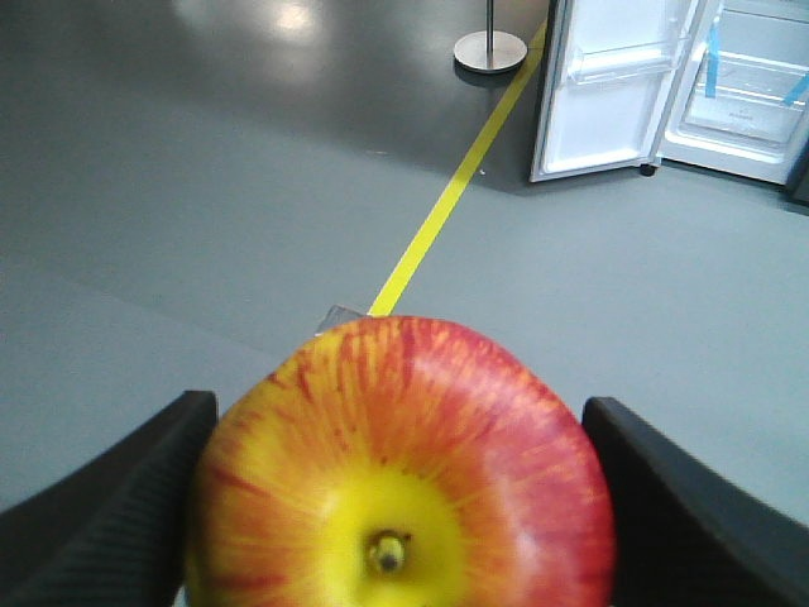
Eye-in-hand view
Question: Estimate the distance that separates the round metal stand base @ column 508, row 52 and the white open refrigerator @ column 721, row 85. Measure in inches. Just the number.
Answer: 33.0

